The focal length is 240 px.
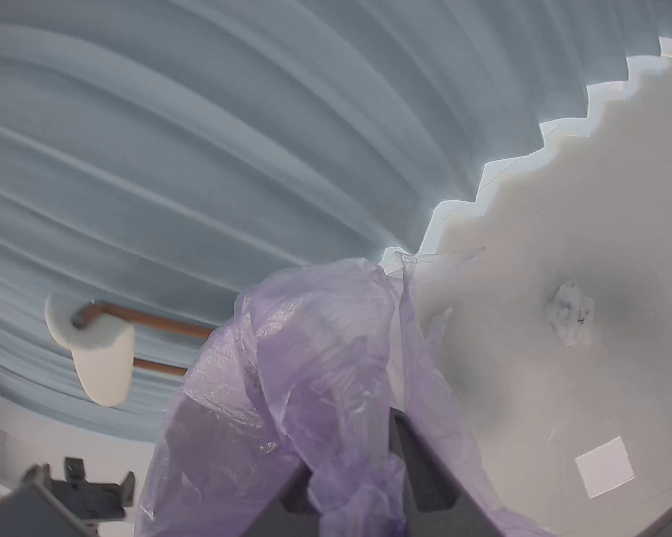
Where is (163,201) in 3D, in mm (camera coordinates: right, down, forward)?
(-357, -143, 452)

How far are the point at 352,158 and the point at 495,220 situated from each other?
381 mm

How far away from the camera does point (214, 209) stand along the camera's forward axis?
504mm

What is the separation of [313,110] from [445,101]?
0.283 meters

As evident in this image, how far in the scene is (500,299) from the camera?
0.453 meters

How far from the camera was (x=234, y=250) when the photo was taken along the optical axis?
64.8 centimetres

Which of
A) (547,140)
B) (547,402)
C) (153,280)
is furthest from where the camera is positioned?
(153,280)

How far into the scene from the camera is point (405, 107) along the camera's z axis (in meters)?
0.399

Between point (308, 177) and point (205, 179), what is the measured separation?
0.218 meters

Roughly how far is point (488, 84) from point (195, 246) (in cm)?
75.7

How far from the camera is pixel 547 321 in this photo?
0.353 m

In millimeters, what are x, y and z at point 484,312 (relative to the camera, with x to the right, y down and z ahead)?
(328, 93, 474)

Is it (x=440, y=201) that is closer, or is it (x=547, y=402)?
(x=547, y=402)

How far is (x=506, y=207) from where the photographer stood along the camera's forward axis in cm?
51.8

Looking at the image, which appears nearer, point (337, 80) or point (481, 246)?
point (337, 80)

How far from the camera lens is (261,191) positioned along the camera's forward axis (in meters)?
0.549

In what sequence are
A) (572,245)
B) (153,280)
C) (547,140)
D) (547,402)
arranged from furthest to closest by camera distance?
(153,280) > (547,140) > (572,245) > (547,402)

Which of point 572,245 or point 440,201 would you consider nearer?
point 572,245

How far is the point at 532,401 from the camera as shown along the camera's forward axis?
0.314m

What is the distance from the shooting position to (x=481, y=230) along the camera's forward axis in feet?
1.832

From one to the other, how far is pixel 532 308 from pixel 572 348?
0.378 feet

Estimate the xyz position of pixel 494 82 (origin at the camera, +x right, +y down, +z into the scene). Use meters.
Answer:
(0.295, -0.382, 0.359)

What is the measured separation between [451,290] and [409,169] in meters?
0.322
